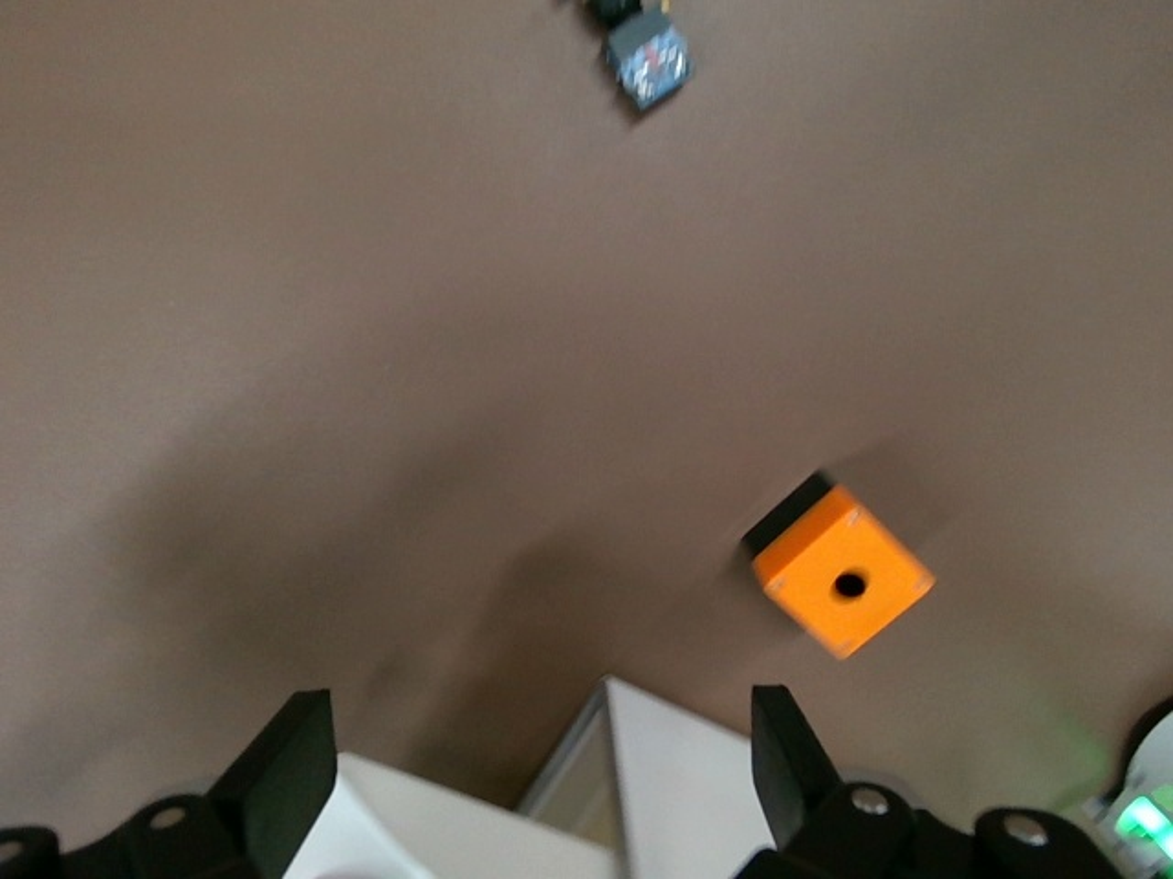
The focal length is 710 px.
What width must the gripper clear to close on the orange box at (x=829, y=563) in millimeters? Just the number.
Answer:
98
